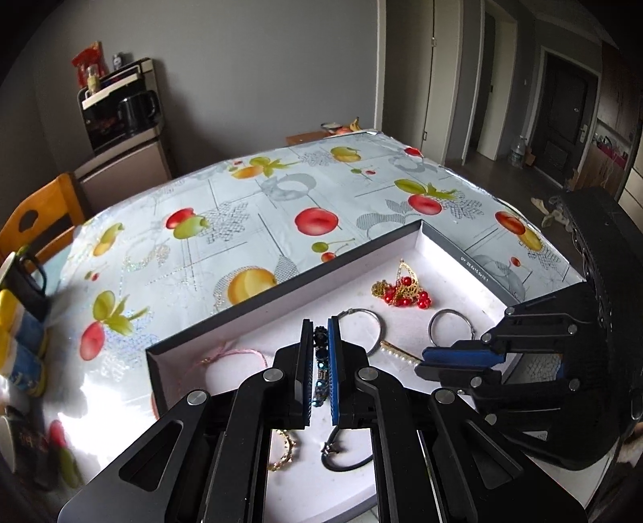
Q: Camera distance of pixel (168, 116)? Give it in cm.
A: 87
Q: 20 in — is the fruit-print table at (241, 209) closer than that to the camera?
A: yes
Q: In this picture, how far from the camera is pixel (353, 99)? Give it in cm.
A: 128
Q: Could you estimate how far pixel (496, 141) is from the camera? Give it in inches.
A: 88
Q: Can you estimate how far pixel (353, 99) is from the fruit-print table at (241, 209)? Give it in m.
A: 1.37
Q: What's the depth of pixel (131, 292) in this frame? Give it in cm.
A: 24
